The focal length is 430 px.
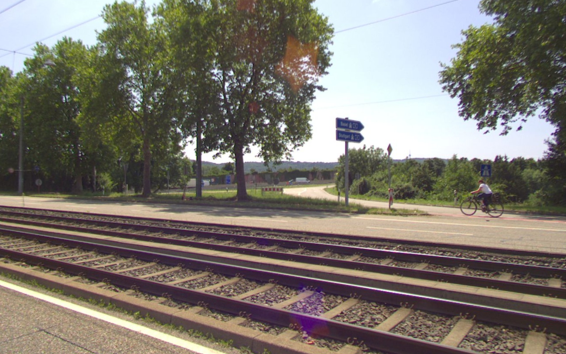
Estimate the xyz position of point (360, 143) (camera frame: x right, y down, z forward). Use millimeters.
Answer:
(4108, -1734, 23505)

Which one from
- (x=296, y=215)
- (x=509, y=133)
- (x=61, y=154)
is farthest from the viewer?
(x=61, y=154)

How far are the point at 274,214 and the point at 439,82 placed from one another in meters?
14.9

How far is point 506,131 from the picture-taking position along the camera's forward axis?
1200 inches

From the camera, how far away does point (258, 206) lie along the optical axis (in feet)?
94.7

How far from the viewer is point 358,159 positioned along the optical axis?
3146 inches

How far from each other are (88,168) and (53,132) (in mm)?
6647

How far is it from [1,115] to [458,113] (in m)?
55.8

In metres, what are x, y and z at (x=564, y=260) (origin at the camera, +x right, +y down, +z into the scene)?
(4.89, 1.41, 7.92)

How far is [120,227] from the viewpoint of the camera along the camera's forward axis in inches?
567

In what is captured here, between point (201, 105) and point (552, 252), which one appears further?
point (201, 105)

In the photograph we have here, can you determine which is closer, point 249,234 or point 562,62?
point 249,234

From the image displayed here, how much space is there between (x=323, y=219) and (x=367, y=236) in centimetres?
653

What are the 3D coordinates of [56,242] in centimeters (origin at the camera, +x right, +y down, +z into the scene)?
(-600, 170, 1108)

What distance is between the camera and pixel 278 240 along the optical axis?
36.2 ft

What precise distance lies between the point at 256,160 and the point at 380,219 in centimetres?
1509

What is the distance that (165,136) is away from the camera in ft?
118

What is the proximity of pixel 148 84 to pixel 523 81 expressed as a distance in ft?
88.9

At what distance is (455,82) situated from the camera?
29.1 meters

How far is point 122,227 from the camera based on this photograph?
14.3 metres

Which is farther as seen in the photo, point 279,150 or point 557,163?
point 279,150

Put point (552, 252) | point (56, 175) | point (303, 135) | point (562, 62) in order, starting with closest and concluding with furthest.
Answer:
point (552, 252), point (562, 62), point (303, 135), point (56, 175)

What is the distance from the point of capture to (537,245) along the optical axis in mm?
10970
